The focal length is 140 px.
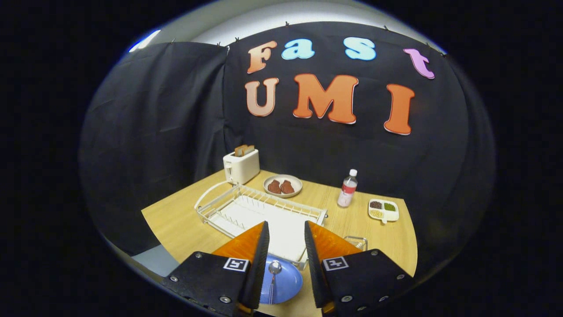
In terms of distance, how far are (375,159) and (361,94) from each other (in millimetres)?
380

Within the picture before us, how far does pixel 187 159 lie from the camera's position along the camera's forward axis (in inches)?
35.19

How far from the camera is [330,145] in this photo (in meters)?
0.73

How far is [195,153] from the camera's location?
0.94m

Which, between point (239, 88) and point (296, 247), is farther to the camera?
point (239, 88)

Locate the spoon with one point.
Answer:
(274, 270)

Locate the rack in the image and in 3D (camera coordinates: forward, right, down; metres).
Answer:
(264, 211), at (0.515, -0.082, 0.204)

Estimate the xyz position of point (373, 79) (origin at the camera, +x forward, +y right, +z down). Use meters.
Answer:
(0.485, 0.430, -0.473)

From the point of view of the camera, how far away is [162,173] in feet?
2.43

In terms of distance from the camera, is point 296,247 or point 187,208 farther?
point 187,208

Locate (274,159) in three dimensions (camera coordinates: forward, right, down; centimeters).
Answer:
(95.4, -7.7, -3.6)

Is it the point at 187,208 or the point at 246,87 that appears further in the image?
the point at 246,87

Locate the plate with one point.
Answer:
(288, 284)

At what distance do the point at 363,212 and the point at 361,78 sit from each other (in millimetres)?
726

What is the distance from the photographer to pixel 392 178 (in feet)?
2.02

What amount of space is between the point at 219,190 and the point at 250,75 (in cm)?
86.6

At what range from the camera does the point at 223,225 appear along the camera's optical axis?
429mm

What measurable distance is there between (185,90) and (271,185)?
37.60 inches

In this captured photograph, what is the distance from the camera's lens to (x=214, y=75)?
82.8 centimetres

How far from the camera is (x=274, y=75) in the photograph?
0.72 meters
